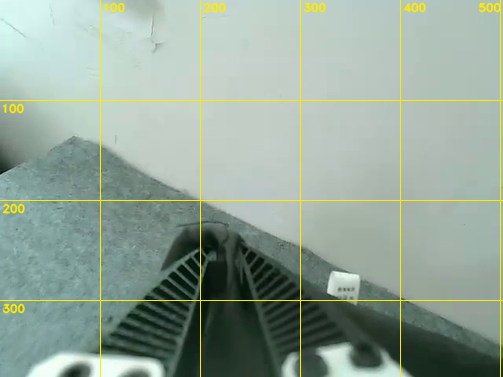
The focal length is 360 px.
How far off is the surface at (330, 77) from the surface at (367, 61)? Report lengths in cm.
3.5 cm
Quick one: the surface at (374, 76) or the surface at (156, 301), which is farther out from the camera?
the surface at (374, 76)
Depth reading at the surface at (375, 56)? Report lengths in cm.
31.2 cm
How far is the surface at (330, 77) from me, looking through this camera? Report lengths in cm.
33.8 cm
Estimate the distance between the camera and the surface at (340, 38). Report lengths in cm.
31.5 cm
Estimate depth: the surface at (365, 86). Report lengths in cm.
33.0 cm
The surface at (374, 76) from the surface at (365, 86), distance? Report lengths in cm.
1.1 cm
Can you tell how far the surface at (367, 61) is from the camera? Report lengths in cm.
31.7 cm
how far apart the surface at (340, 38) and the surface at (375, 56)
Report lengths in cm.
3.4 cm
